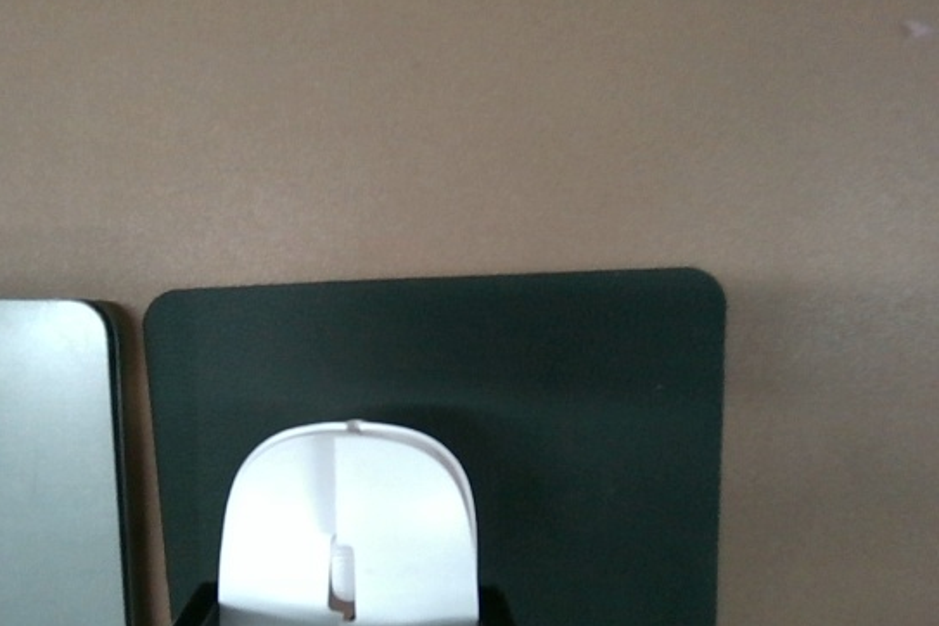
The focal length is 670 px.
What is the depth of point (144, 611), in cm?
20.4
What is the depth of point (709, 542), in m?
0.193
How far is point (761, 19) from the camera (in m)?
0.173
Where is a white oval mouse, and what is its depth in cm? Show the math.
Position in the image: (348, 545)
Edges: (222, 608), (476, 608)
Size in the image = 476 - 222 = 254 px
Actual size ≈ 5.3 cm
Depth = focal length * actual size / size in the image = 670 * 5.3 / 254 = 14.0 cm
